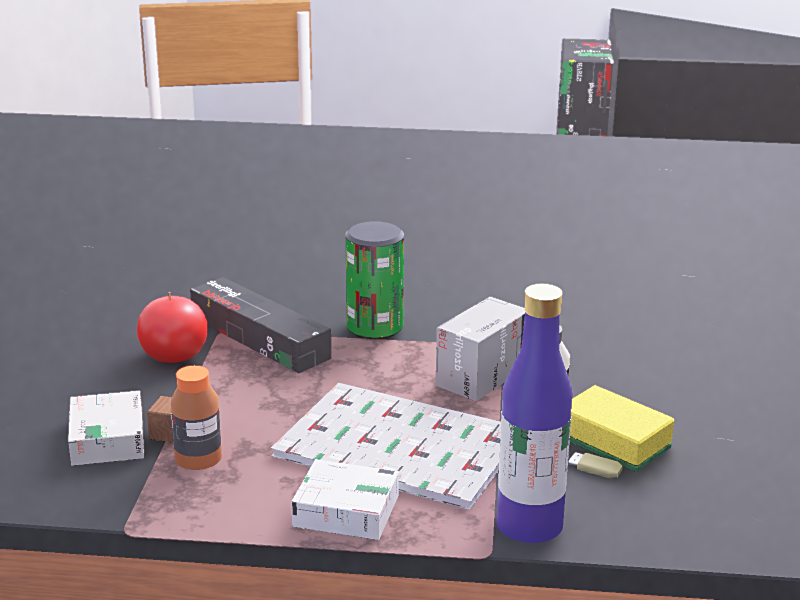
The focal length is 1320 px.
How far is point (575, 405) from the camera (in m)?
1.311
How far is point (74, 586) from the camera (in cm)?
253.7
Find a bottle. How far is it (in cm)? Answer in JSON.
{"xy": [535, 426], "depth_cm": 111.1}
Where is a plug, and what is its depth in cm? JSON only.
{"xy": [596, 465], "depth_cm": 126.1}
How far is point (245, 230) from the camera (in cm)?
179.6
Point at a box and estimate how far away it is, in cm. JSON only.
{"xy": [263, 325], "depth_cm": 145.3}
